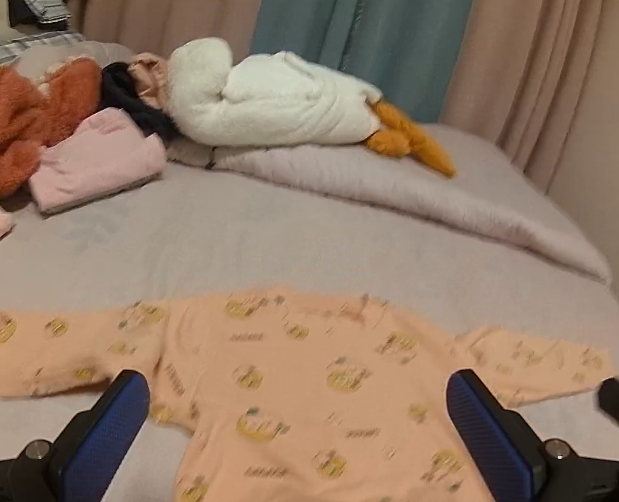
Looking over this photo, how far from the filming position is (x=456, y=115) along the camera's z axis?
1295 millimetres

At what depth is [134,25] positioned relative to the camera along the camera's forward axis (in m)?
1.102

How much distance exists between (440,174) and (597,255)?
1.597 feet

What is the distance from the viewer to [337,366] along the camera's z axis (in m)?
0.337

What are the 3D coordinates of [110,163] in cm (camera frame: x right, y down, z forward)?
(-31.9, -14.6, 50.2)

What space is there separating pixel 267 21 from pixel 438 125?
0.761m

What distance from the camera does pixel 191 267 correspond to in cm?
42.2

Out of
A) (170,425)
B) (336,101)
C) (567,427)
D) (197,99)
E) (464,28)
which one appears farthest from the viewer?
(464,28)

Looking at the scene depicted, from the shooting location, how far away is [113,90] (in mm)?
575

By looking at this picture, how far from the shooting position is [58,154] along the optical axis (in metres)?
0.469

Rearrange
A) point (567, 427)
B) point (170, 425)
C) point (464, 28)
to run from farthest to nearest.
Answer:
point (464, 28)
point (567, 427)
point (170, 425)

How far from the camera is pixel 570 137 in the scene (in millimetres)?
1306

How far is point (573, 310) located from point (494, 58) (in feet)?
3.608

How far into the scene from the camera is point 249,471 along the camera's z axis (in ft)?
0.738

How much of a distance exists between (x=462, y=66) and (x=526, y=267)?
3.131 ft

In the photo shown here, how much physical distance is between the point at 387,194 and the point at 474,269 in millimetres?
218

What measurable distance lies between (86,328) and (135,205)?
0.857ft

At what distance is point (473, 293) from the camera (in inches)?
20.56

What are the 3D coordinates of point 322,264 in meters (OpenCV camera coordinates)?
(0.018, 0.019, 0.493)

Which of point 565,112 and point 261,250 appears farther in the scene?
point 565,112

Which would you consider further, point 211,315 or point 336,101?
point 336,101

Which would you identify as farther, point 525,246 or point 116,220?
point 525,246

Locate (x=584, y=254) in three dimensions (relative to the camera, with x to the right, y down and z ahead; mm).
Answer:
(689, -3, 707)
